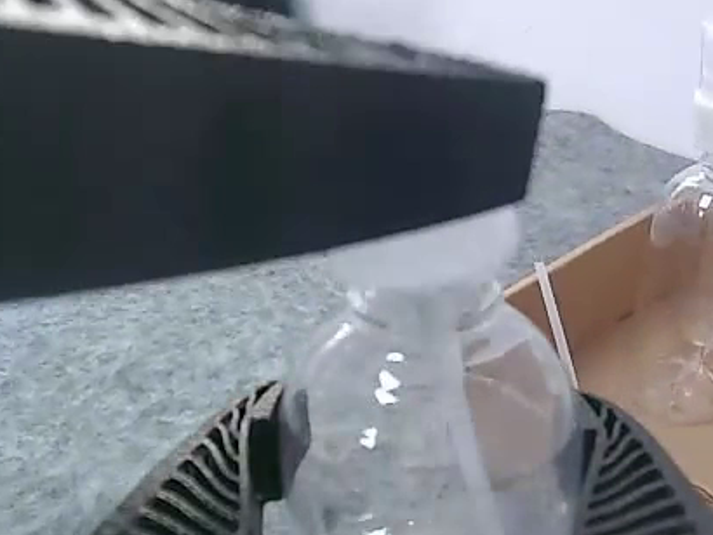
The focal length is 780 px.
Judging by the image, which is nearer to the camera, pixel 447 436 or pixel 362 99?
pixel 362 99

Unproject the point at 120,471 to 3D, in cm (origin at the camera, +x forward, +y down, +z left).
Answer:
(28.6, 7.1, 8.1)

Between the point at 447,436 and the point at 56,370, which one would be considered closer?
the point at 447,436

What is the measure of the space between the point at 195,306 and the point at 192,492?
0.892ft

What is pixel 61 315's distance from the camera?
363 millimetres

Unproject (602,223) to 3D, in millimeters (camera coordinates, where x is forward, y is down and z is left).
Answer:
(419, -24, -135)

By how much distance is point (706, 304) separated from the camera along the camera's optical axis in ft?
0.943

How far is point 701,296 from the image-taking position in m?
0.284

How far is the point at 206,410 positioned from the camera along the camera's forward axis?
12.18 inches

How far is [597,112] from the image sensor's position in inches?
20.88

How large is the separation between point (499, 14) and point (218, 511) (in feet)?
1.725

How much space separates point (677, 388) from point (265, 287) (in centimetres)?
18.9

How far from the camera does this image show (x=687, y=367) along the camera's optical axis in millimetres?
318

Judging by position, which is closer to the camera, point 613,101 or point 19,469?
point 19,469

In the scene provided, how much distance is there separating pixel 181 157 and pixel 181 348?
11.77 inches

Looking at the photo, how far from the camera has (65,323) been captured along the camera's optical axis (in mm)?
357

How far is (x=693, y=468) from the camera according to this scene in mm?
276

